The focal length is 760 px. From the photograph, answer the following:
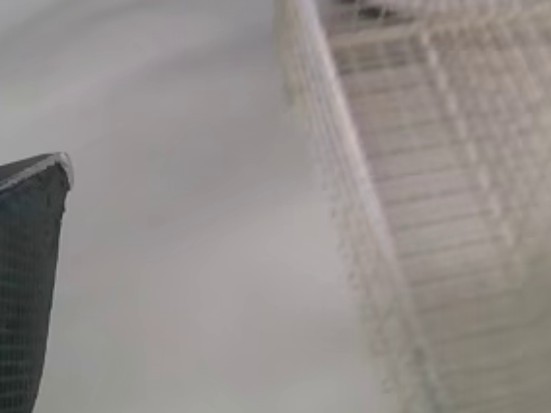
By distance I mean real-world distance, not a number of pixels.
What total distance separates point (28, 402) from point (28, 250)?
1.7cm

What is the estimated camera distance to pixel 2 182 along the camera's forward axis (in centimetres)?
8.1

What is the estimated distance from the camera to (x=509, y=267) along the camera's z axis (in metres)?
0.306

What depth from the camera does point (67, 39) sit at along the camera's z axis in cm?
37.1

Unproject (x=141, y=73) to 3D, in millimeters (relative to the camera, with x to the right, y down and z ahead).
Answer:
(-65, -65, 359)

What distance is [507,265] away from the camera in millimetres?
306

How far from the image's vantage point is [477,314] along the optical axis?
0.966 feet

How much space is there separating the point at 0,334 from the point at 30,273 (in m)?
0.012

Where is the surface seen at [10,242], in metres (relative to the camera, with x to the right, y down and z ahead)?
(-0.028, 0.004, 0.081)

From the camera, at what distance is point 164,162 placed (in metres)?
0.331

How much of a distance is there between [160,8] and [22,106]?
0.288ft

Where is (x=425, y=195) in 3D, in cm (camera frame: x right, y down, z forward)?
(6.3, -0.5, 32.4)

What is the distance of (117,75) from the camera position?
1.178 feet

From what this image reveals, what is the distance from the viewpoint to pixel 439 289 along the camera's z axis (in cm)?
30.0

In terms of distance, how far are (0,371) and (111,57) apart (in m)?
0.306

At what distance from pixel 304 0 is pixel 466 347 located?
0.141 meters

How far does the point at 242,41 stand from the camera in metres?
0.371
